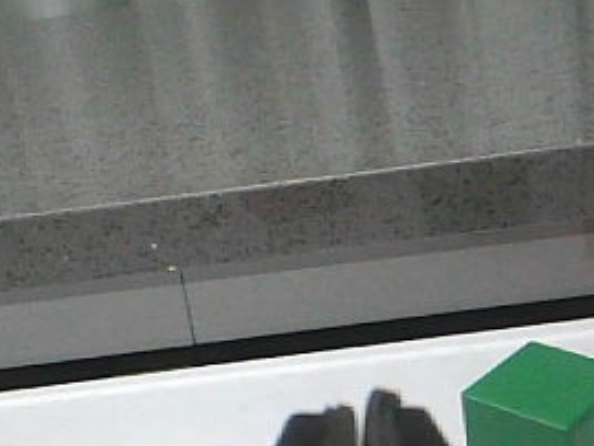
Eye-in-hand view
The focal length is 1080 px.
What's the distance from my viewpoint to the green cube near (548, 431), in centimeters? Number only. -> 38.9
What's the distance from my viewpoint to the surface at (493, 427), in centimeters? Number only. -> 41.0
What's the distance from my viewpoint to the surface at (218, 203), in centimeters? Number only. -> 53.5
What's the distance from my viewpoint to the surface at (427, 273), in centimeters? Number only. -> 55.7
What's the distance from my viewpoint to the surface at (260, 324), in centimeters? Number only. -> 57.3
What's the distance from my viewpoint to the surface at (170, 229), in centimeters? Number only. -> 54.2
